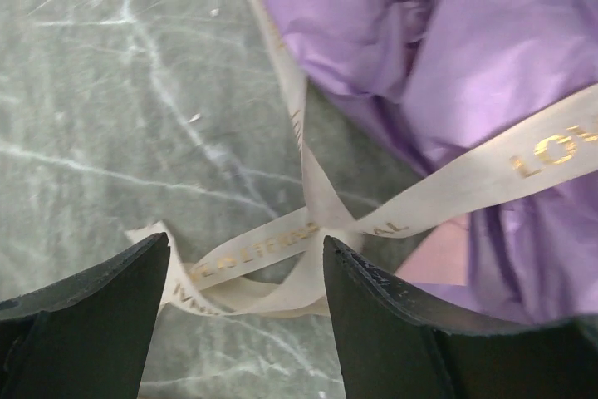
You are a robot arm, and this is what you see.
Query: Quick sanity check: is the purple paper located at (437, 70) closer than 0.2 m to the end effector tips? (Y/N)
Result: Y.
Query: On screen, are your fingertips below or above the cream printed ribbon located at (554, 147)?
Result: In the picture, the fingertips are below the cream printed ribbon located at (554, 147).
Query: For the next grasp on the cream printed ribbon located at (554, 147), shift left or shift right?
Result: Pretty sure it's right.
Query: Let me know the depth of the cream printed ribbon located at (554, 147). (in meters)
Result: The depth is 0.113 m.
